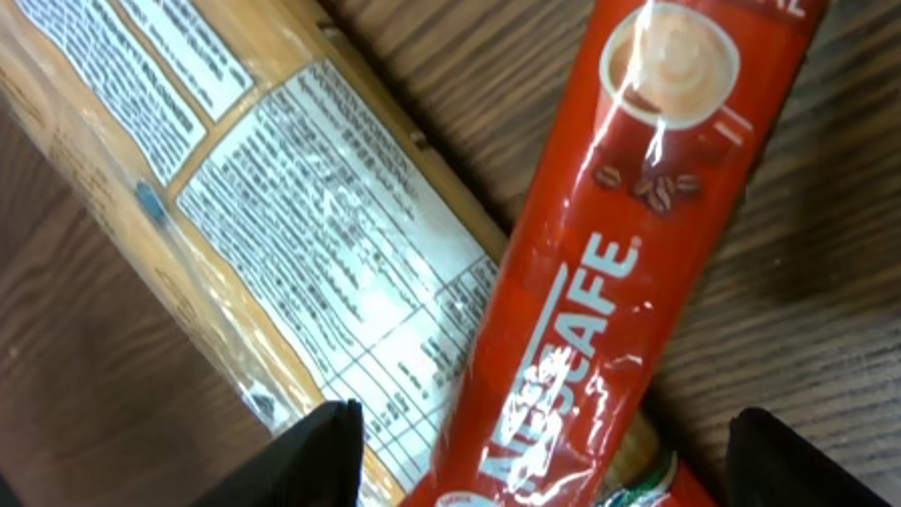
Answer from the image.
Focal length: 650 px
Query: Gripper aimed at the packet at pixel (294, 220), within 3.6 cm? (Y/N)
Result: N
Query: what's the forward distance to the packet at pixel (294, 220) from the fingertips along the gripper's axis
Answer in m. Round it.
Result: Approximately 0.04 m
